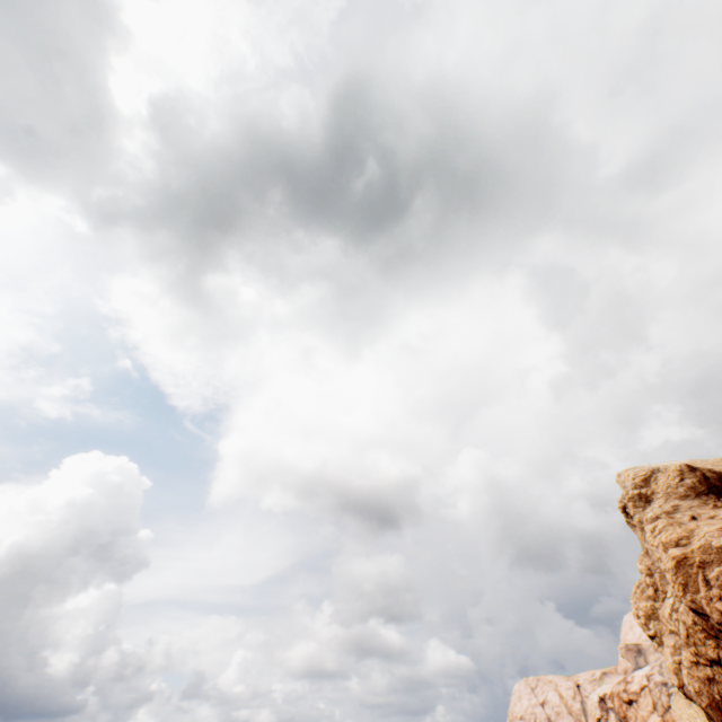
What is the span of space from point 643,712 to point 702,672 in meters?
82.4

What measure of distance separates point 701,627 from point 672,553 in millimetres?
4400

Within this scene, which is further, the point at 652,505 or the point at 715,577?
the point at 652,505

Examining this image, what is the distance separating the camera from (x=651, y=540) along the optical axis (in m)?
31.6

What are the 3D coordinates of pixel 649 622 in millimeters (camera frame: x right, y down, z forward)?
(23454, 21251, 29375)

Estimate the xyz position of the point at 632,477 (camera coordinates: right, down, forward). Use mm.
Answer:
(29240, 12584, 38906)

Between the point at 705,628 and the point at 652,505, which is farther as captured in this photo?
the point at 652,505

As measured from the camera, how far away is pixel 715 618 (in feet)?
75.9

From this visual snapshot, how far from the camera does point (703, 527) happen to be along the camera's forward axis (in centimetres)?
2853

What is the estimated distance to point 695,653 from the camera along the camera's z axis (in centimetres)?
2423

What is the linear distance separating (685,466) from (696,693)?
61.8 ft

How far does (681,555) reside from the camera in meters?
25.5

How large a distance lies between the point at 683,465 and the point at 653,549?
987 centimetres

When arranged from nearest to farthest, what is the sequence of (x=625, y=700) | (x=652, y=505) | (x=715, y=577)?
(x=715, y=577) < (x=652, y=505) < (x=625, y=700)

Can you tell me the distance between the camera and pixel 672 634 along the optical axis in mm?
26828

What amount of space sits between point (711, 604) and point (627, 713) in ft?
290

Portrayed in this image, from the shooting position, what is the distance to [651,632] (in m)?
29.1

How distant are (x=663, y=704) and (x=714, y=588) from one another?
8301cm

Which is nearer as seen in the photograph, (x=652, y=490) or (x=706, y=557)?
(x=706, y=557)

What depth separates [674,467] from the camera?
36.2m

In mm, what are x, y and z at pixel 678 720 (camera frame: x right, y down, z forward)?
(54761, 61958, 62250)

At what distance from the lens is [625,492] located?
38.8m

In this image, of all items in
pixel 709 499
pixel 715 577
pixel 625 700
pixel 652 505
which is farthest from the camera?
pixel 625 700
